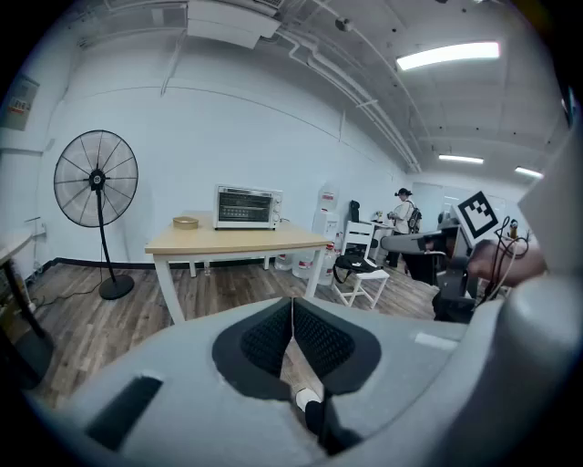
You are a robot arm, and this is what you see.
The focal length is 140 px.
| more distant: the spot at [171, 167] or the spot at [239, 223] | the spot at [171, 167] |
| nearest pick (the spot at [189, 137], the toaster oven located at [247, 207]) | the toaster oven located at [247, 207] |
| shallower of the spot at [277, 257] and the spot at [176, 276] | the spot at [176, 276] |
| deeper object, the spot at [167, 254] vs the spot at [382, 309] | the spot at [382, 309] |
| d(the toaster oven located at [247, 207], the spot at [171, 167]) | 113.5 centimeters |
